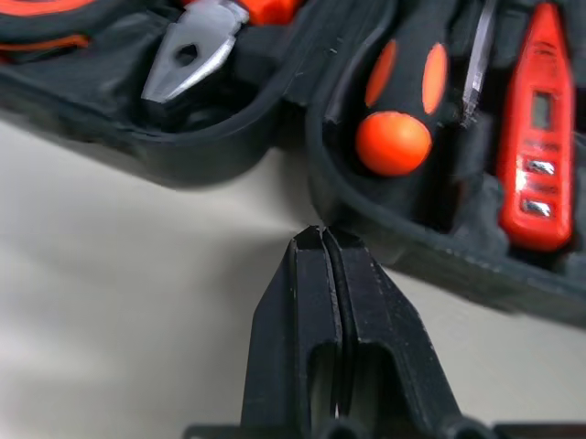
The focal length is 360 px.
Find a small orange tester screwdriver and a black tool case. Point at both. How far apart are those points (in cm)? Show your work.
Small orange tester screwdriver: at (406, 89), depth ≈ 10.6 cm
Black tool case: at (88, 89), depth ≈ 10.2 cm
Difference across the image ≈ 9.1 cm
Depth difference = 10.6 − 10.2 = 0.4 cm
Total distance = √(difference across the image² + depth difference²) = √(9.1² + 0.4²) = 9.1 cm
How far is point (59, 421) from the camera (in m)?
0.085
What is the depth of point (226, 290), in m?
0.097
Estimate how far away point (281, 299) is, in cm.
6.8
